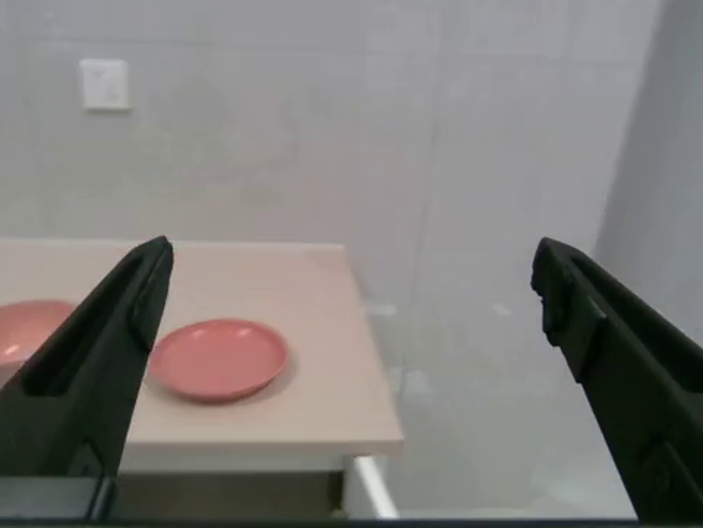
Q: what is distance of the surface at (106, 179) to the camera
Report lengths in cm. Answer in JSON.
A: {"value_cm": 92.4}
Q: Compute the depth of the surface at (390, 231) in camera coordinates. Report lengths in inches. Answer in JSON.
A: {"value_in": 40.7}
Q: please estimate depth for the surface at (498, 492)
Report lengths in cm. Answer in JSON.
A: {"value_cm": 143.6}
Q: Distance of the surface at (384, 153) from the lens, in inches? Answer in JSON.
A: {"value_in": 37.8}
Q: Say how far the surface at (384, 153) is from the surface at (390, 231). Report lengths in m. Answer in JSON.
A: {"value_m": 0.167}
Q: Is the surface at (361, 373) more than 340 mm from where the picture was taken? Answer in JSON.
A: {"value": true}
